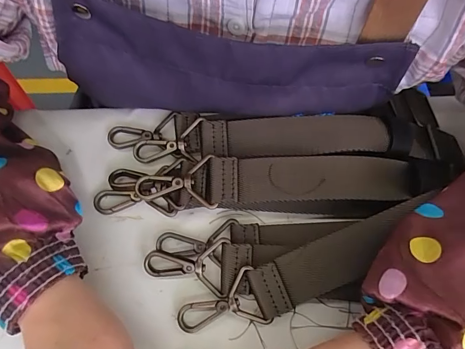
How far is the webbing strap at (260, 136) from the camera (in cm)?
29.1
